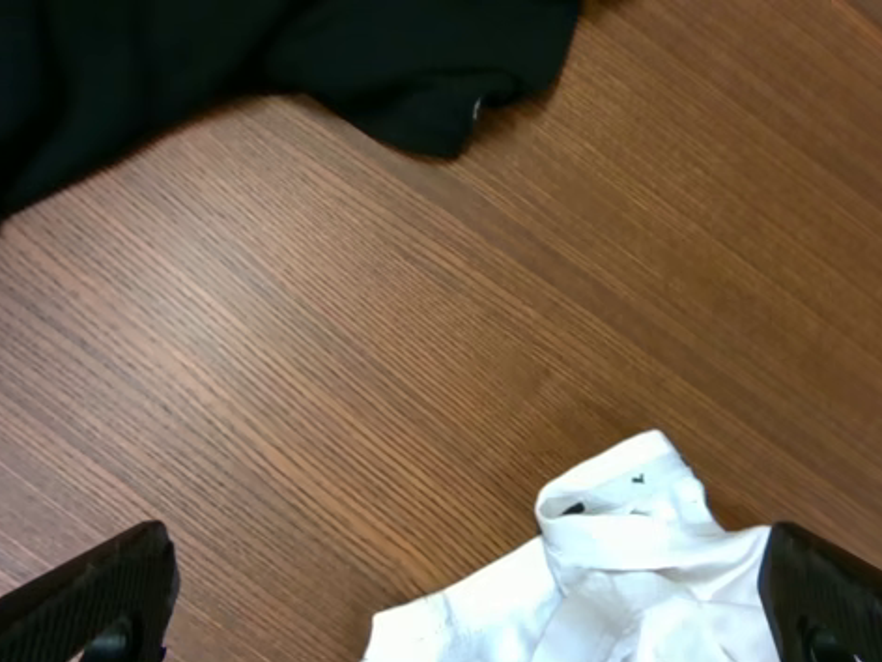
Prompt: If you faced the camera, which of your ears, left or right, would be nearer to the black garment at 27,85?
Response: right

Prompt: To move the black garment at 27,85 to the centre of the picture, should it be slid right or left?
Response: right

